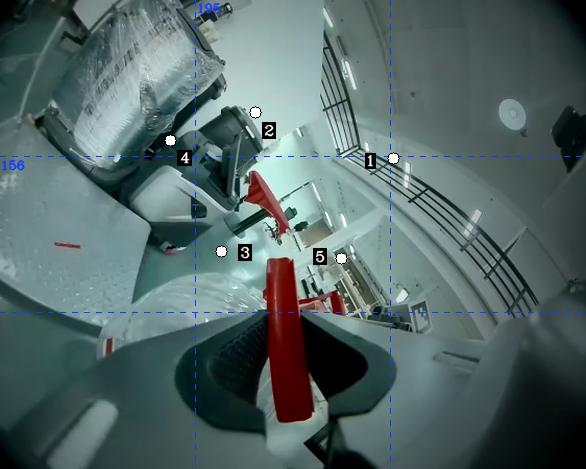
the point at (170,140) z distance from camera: 70 cm
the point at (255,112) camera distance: 177 cm
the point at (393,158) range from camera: 595 cm
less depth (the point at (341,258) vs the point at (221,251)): the point at (221,251)
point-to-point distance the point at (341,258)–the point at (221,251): 232 cm
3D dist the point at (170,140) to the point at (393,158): 787 cm
